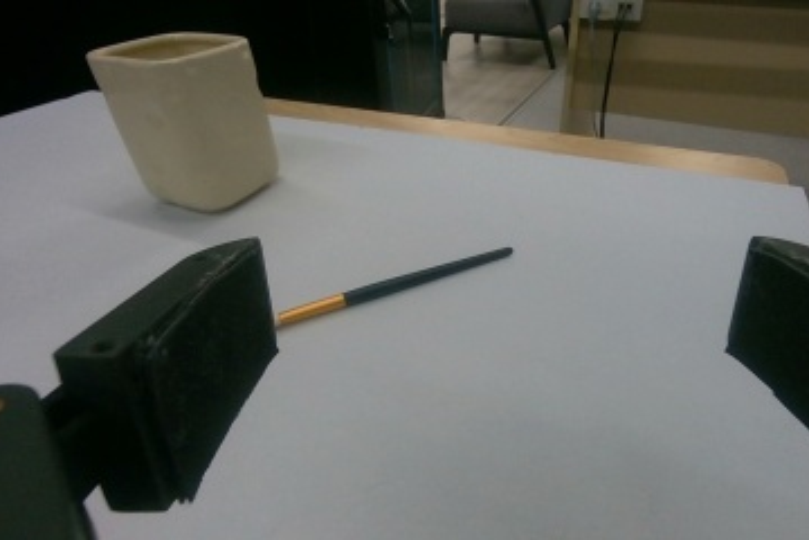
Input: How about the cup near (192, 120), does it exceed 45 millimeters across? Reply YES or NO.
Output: YES
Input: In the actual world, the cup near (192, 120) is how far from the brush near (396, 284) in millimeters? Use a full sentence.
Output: As the crow flies, the cup near (192, 120) to the brush near (396, 284) is 178 millimeters.
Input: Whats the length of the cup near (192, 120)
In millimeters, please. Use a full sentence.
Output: Measured end to end, the cup near (192, 120) is approximately 138 millimeters.
